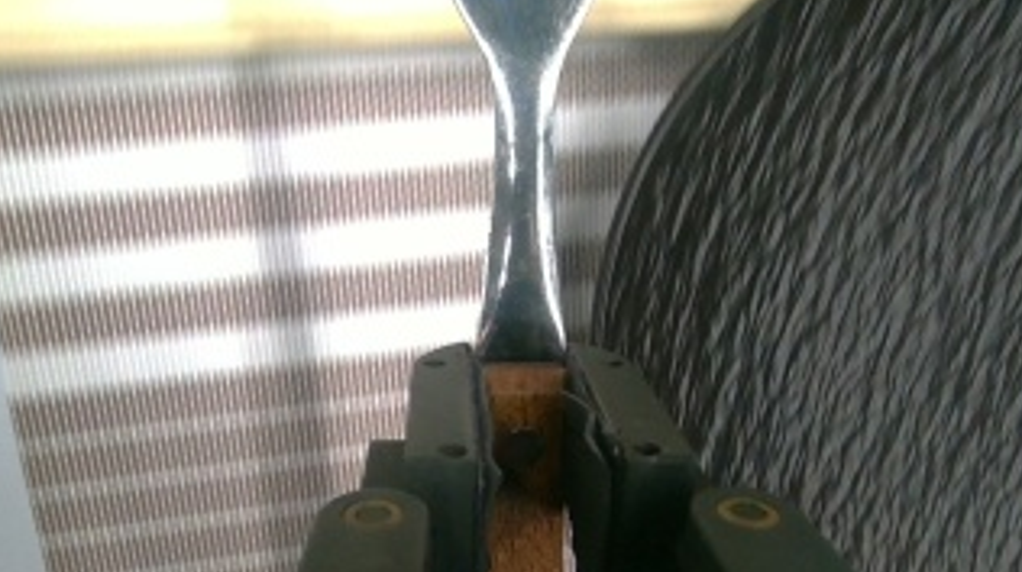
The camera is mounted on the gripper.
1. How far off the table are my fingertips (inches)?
2.9
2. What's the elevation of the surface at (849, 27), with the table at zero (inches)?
0.8
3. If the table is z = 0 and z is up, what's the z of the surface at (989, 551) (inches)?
0.6
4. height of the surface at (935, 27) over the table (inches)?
0.7
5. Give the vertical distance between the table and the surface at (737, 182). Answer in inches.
0.6
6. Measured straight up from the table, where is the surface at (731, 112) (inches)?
0.8
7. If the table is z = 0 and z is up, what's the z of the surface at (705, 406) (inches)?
0.6
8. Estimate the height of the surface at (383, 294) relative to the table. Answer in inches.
0.0
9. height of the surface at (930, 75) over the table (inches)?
0.6
